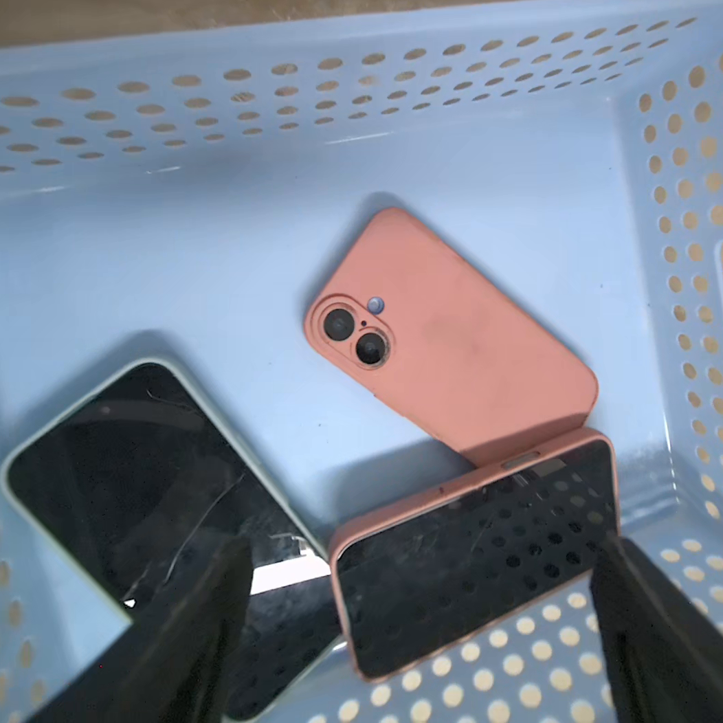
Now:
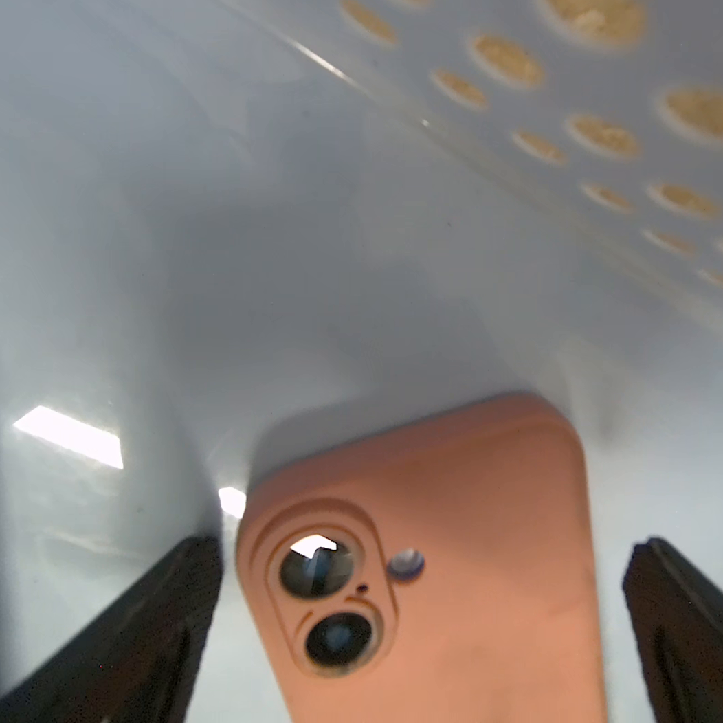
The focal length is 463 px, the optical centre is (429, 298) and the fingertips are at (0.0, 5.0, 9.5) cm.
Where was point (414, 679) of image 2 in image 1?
[417, 348]
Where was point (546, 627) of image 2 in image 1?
[460, 290]
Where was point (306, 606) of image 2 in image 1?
[347, 341]
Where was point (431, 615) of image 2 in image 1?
[402, 317]
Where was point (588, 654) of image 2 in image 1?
[491, 290]
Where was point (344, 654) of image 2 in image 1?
[378, 353]
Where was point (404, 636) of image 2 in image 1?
[397, 332]
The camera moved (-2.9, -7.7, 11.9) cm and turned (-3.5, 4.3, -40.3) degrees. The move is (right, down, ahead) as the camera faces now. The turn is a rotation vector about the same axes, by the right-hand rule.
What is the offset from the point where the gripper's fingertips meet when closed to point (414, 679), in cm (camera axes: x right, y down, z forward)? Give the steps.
Same point in image 1: (417, 348)
Lens distortion: small
With the camera's turn undone = (417, 348) rotated by (3.5, -4.3, 40.3) degrees = (365, 291)
Shift in y = 291 - 679 = -388 px
Pixels from centre = 291 - 298 = -7 px
Depth = (focal length · move down - pixels from centre · move ahead) / shift = (463 · (-7.7) - (-7) · 11.9) / (-388) = (-3565.1 - (-83.3)) / (-388) = -3481.8 / (-388) = 9.0 cm
Right of the camera ≈ -0.3 cm
Down from the camera ≈ 7.0 cm
Offset = (right, down, depth) - fingertips = (-0.3, 7.0, 9.0) - (0.0, 5.0, 9.5) = (-0.3, 2.0, -0.5) cm
Between the fingers? maybe
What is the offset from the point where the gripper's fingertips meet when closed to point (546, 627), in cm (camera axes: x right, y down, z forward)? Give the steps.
Same point in image 1: (460, 290)
Lens distortion: small
With the camera's turn undone = (460, 290) rotated by (3.5, -4.3, 40.3) degrees = (435, 274)
Shift in y = 274 - 627 = -353 px
Pixels from centre = 274 - 298 = -24 px
Depth = (focal length · move down - pixels from centre · move ahead) / shift = (463 · (-7.7) - (-24) · 11.9) / (-353) = (-3565.1 - (-285.6)) / (-353) = -3279.5 / (-353) = 9.3 cm
Right of the camera ≈ 2.4 cm
Down from the camera ≈ 6.2 cm
Offset = (right, down, depth) - fingertips = (2.4, 6.2, 9.3) - (0.0, 5.0, 9.5) = (2.4, 1.2, -0.2) cm
Between the fingers? maybe
